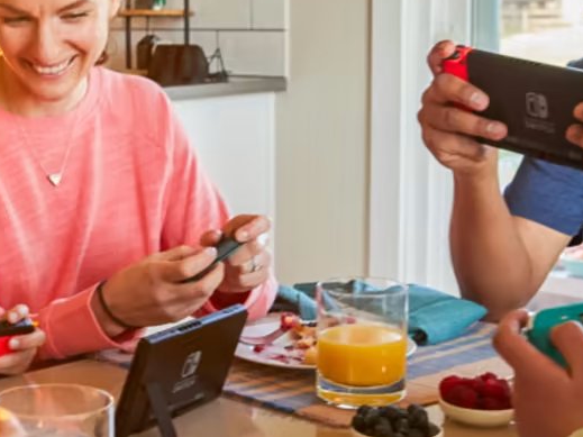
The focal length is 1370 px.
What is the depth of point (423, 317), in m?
1.861
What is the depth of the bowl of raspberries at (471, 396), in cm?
145.3
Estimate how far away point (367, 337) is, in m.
1.526
